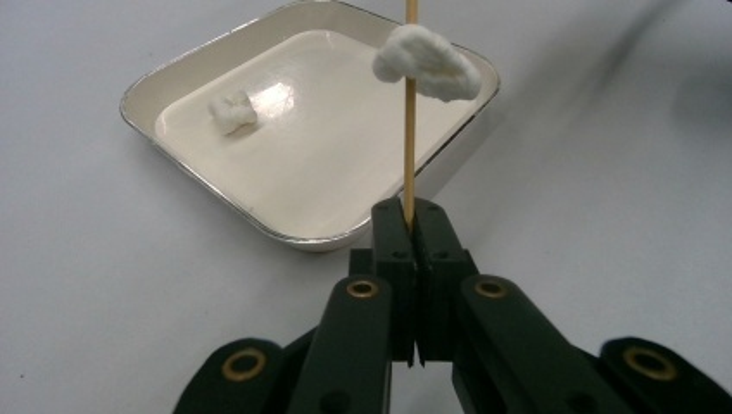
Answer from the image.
To back away from the white marshmallow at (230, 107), should the gripper move toward the left or right side of the image? -> right
Is the white marshmallow closer to the left or right edge of the photo? -> left
